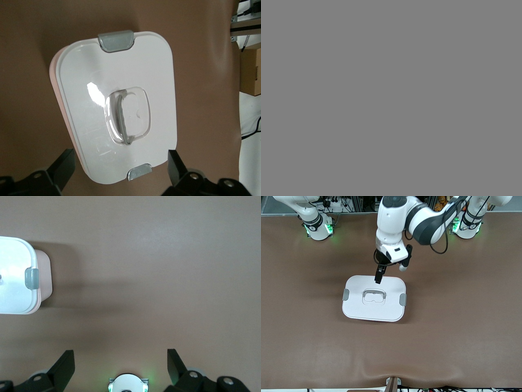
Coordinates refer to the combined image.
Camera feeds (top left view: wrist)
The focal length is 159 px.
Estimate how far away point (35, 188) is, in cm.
8.9
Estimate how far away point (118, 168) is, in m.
0.36
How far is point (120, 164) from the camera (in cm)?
36.5
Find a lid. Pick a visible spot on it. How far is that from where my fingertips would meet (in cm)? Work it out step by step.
Where the fingertips would meet: at (121, 159), depth ≈ 16.4 cm
Lid: at (122, 69), depth ≈ 31.6 cm
Forward = object depth − fingertip depth = 31.6 − 16.4 = 15.2 cm
Right of the fingertips ≈ -0.8 cm
Down from the fingertips ≈ -12.2 cm
Distance = √(forward² + right² + down²) = √(15.2² + (-0.8)² + (-12.2)²) = 19.5 cm
